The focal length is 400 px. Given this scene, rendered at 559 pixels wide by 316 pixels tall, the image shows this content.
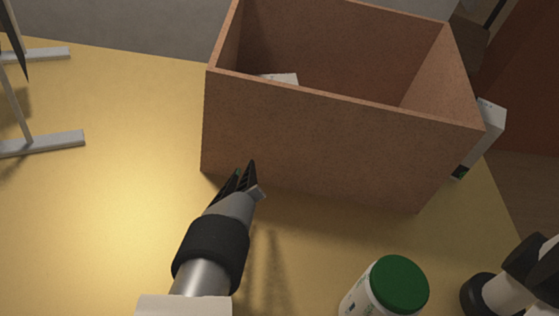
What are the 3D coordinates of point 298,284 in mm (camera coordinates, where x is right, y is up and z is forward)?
(28, -189, 595)

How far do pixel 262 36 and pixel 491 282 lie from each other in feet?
1.965

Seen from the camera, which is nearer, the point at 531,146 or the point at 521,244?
the point at 521,244

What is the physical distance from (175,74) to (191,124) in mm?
152

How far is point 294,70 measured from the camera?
0.866m

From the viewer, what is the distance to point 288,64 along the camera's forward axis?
855mm

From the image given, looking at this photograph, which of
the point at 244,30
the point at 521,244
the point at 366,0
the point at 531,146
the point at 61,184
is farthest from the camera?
the point at 531,146

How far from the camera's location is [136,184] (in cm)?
65.3

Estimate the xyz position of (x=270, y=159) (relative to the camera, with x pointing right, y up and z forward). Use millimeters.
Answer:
(-15, -3, 653)

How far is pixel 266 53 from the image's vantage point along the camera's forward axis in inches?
33.12

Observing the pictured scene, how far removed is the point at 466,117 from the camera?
603 millimetres

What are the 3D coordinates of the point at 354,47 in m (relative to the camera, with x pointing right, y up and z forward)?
(0.153, 0.226, 0.808)

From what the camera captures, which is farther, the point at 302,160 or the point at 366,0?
the point at 366,0

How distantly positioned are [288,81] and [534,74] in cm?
135.8

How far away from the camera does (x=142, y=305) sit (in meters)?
0.326

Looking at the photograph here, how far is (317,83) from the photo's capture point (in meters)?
0.885

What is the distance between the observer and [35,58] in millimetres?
789

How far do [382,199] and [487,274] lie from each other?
199 mm

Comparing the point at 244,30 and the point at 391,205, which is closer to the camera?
the point at 391,205

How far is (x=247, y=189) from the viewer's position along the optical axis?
0.487 m

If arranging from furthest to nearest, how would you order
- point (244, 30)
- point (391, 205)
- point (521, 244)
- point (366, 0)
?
point (366, 0)
point (244, 30)
point (391, 205)
point (521, 244)

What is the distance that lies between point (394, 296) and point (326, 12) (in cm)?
53.2

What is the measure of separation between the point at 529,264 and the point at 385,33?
18.96 inches
